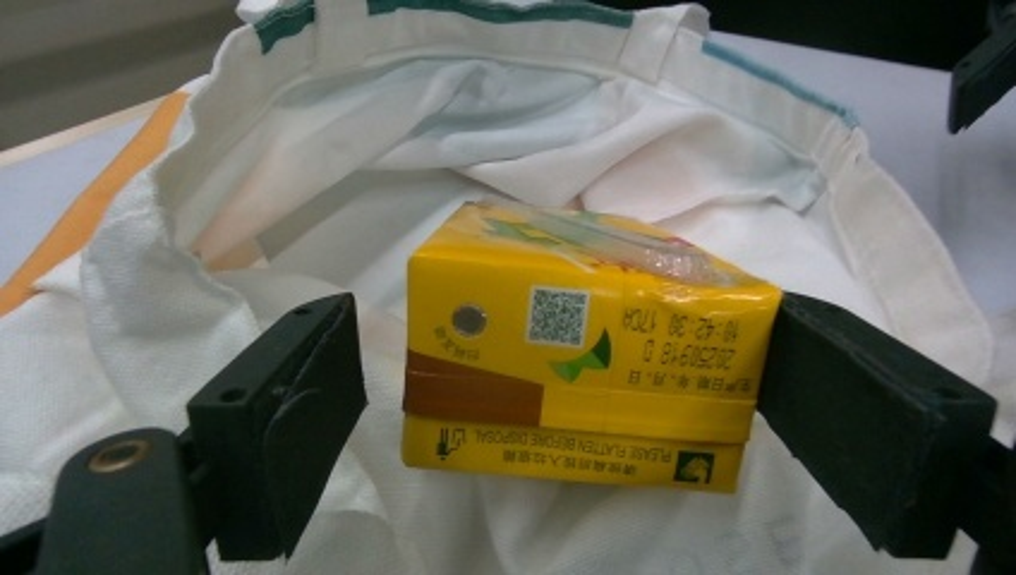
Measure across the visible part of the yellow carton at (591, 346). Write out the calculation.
Actual span ~ 5.4 cm
Opposite edges: (412, 331), (762, 361)
Span in the image = sqrt((762 - 412)**2 + (361 - 331)**2) = 351 px
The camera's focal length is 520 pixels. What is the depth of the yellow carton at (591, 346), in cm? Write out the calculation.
Depth = focal length * actual span / span in the image = 520 * 5.4 / 351 = 8.0 cm
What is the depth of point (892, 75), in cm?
37.0
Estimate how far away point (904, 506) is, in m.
0.063
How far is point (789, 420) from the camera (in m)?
0.081
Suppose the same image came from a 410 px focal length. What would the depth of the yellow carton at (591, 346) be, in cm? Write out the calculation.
Depth = focal length * actual span / span in the image = 410 * 5.4 / 351 = 6.3 cm
